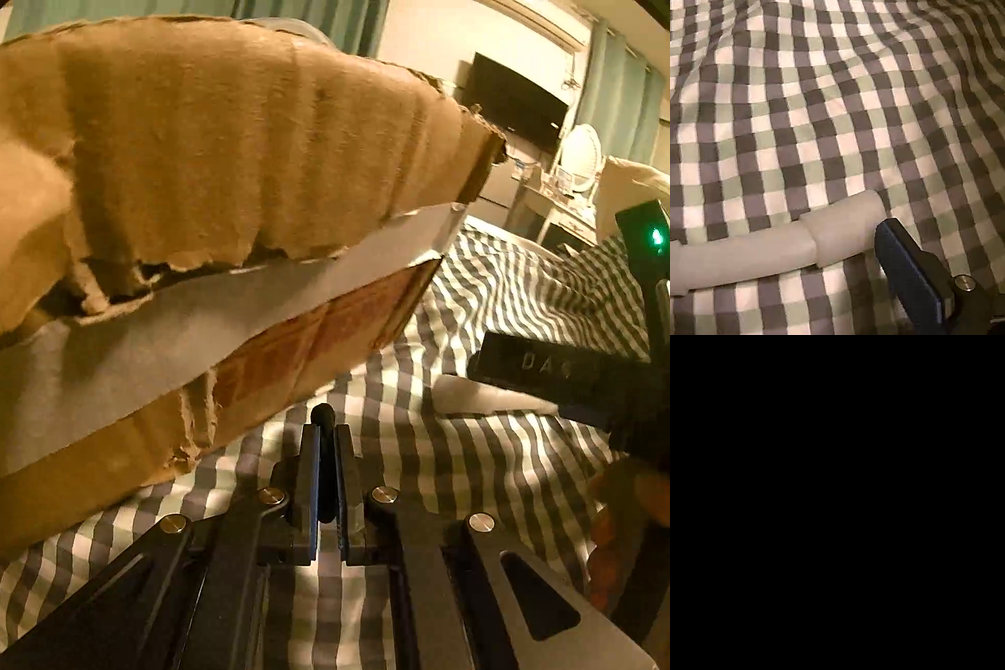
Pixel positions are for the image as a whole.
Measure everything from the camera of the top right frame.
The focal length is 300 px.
Query: What distance separates the checkered bed at column 815, row 54 from the camera? Roughly is fine.
Result: About 16 cm.
Query: Find the depth of the white tube at column 761, row 245. Roughly is fine.
Result: About 11 cm.
Query: What's the distance to pixel column 967, row 186 from the camera position? Roughly is fine.
Result: About 13 cm.
